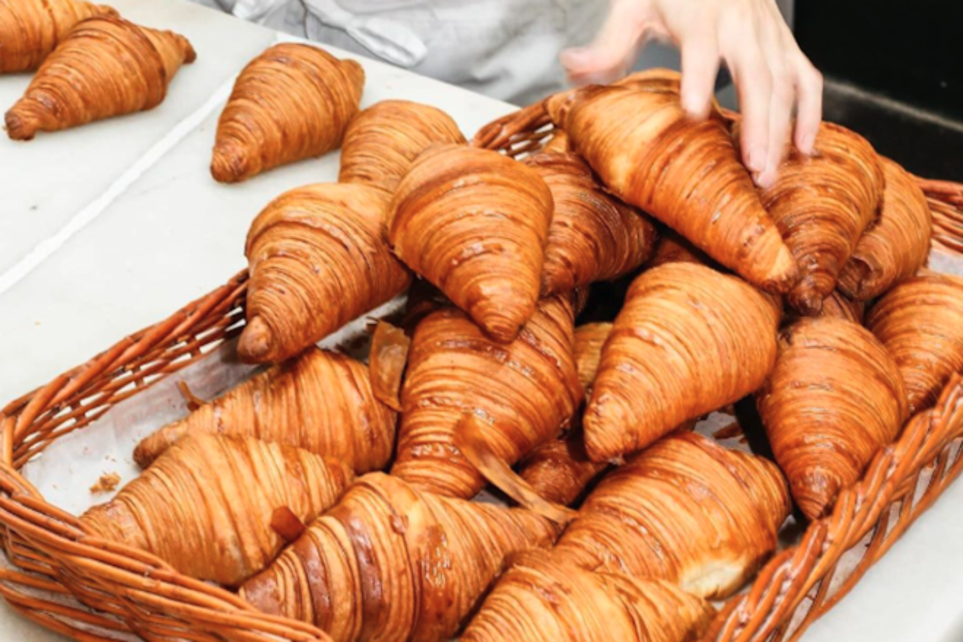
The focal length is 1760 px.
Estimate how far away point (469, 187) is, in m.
0.932
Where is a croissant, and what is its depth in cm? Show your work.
Position in the image: (218, 504)
Edges: (86, 530), (352, 474)
Size in pixels = √((352 - 86)² + (530 - 474)²) = 272 px
Real size ≈ 13.5 cm
Distance = focal length · real size / size in pixels = 1760 · 13.5 / 272 = 87.4 cm
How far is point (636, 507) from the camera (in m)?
0.874
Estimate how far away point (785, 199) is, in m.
0.967
